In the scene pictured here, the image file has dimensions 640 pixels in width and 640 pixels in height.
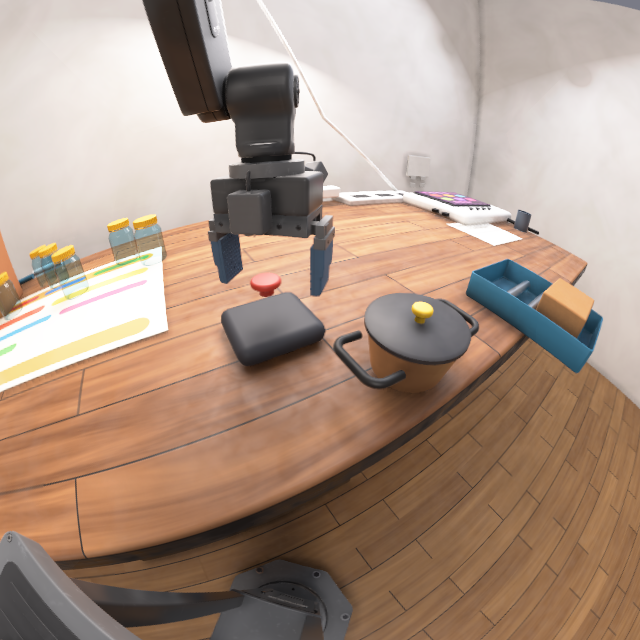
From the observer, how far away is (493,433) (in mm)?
1021

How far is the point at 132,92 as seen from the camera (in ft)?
2.032

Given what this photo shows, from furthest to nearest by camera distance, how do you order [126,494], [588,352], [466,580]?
[466,580] > [588,352] > [126,494]

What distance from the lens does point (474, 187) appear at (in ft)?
5.978

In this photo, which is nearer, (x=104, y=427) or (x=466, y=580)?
(x=104, y=427)

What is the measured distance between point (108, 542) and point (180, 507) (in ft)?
0.284

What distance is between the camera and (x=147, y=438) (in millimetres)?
231

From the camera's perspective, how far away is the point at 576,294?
0.343 meters

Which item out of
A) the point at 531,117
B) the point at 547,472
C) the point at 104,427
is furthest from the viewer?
the point at 531,117

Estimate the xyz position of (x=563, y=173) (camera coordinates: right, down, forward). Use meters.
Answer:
(1.621, -0.975, 1.134)

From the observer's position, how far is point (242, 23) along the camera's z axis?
2.075ft

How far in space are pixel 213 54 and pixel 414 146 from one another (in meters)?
1.701

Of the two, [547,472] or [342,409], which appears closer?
[342,409]

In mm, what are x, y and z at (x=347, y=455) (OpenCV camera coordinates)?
(25, 125, 233)

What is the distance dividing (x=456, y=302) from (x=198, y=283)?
47.9cm

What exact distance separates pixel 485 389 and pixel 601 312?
112.9cm

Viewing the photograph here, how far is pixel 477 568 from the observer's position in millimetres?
562

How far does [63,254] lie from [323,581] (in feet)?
3.596

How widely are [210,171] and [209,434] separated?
1.109 m

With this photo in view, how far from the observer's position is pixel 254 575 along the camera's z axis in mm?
572

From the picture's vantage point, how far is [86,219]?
0.791 meters

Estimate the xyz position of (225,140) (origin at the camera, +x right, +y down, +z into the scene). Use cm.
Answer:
(-39.7, -75.5, 94.2)

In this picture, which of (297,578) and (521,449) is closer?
(297,578)
